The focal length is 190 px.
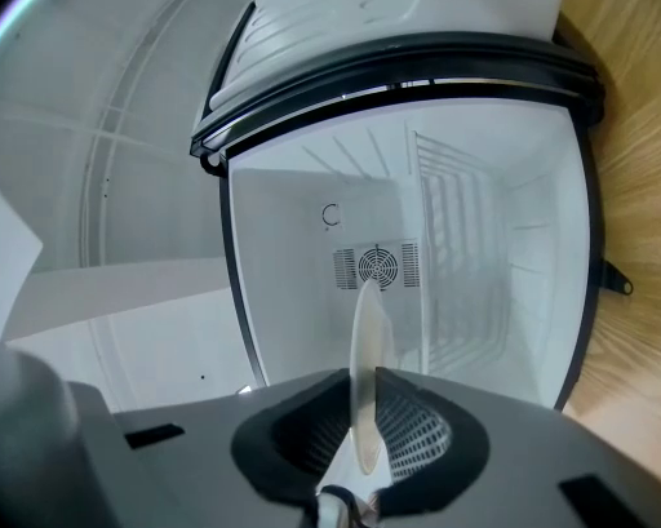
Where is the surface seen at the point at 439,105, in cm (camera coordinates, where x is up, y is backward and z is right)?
(15.4, -13.9, 9.6)

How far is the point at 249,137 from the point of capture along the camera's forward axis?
22.3 cm

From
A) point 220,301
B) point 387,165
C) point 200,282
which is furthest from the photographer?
point 220,301

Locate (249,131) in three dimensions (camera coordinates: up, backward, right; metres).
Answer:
(0.152, -0.200, -0.097)

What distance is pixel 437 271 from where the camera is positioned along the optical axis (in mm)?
338

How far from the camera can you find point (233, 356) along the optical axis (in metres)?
2.596

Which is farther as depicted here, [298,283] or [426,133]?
[298,283]

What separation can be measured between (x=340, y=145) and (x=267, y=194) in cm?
14.0

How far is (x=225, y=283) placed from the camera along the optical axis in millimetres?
1229

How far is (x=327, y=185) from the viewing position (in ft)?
1.165

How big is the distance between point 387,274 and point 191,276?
1.111 meters

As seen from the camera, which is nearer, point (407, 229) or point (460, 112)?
point (460, 112)

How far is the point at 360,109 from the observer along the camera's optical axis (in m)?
0.166

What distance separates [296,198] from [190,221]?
7.984ft

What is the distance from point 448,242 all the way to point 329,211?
0.248 meters

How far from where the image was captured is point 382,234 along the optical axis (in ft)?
1.220

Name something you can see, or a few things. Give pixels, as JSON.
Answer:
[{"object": "plate", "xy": [367, 337]}]

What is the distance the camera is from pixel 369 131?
19.1 cm
